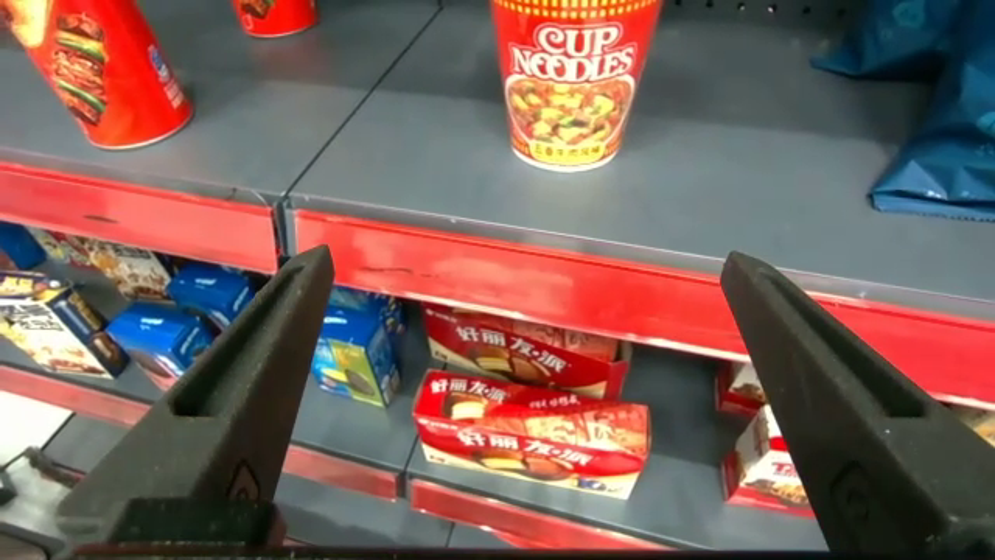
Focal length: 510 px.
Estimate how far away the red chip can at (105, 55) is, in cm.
28.8
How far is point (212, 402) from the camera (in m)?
0.08
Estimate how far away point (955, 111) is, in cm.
27.7
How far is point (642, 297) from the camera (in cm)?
26.1
